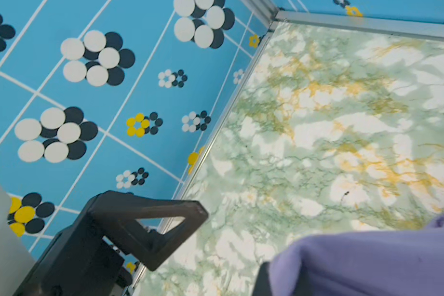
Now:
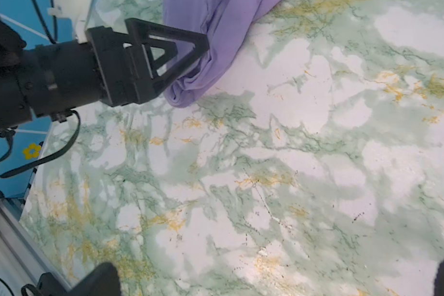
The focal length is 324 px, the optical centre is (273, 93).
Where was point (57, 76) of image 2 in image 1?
moved
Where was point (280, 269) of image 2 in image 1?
out of view
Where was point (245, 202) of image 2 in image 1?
out of view
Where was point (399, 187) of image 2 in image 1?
out of view
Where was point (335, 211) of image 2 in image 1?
out of view
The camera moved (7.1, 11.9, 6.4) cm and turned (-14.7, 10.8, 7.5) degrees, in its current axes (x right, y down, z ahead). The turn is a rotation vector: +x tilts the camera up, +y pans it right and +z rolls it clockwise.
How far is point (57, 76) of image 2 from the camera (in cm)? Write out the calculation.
Same point in image 1: it moved, so can't triangulate
Depth ≈ 27.4 cm
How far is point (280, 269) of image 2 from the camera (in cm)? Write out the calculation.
Same point in image 1: out of view, so can't triangulate
Depth ≈ 33.8 cm
